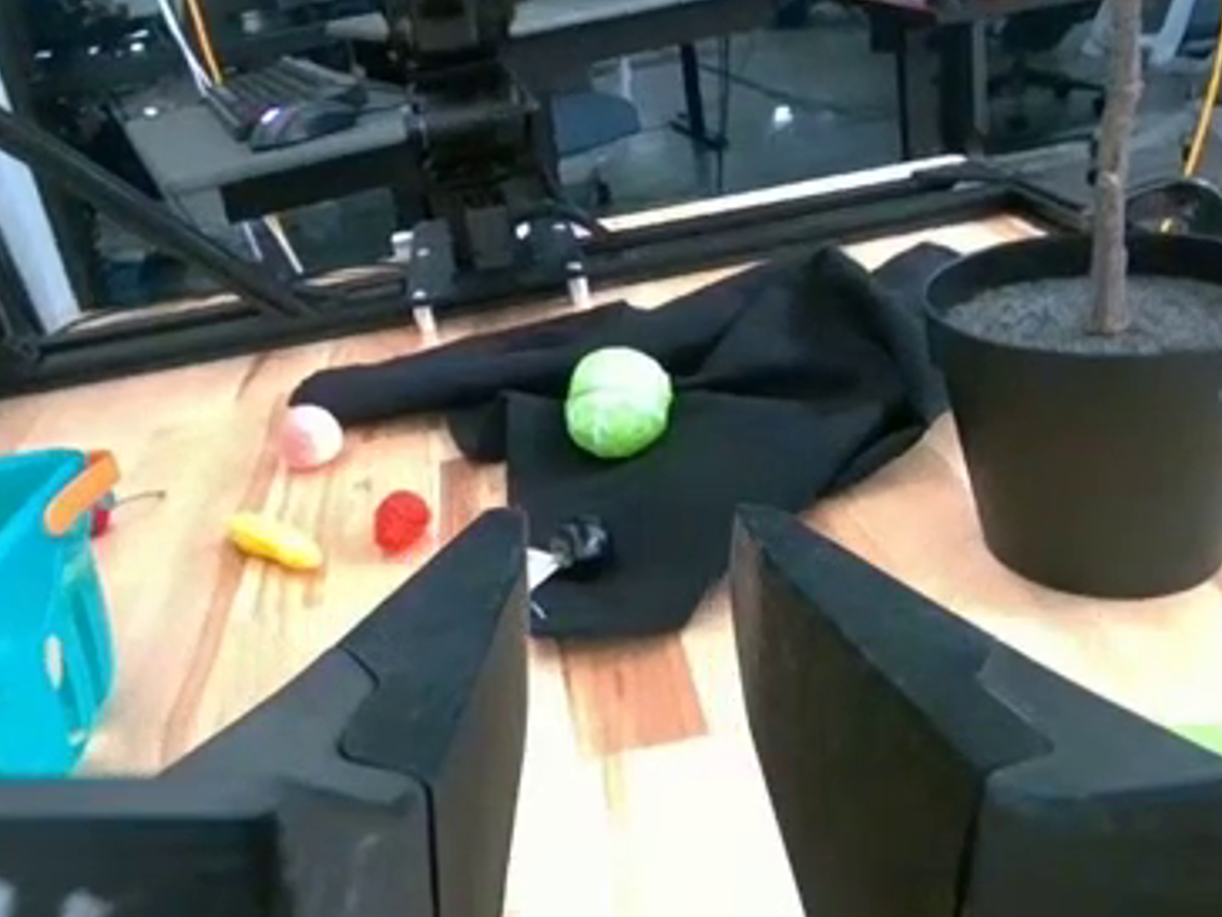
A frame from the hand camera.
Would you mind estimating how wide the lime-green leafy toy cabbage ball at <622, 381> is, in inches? 1.9
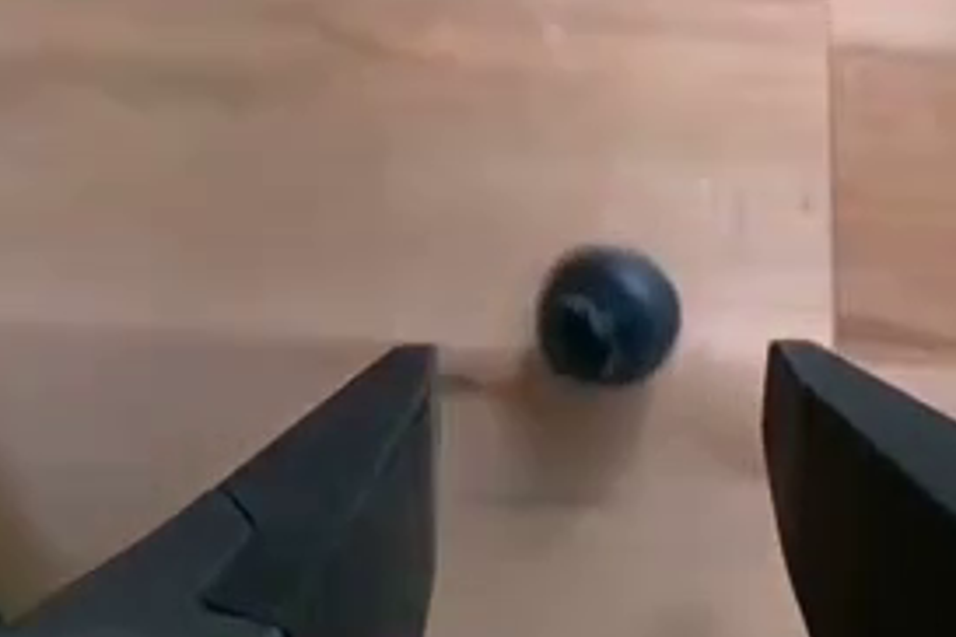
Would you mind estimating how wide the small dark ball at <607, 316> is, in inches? 0.6
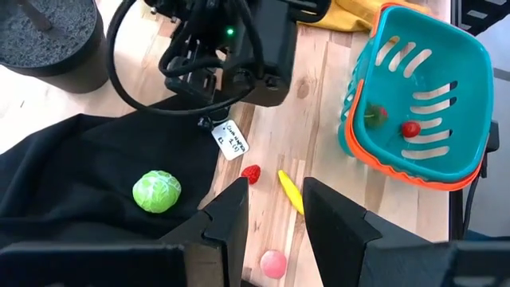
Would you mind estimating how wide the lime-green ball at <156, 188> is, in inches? 1.9
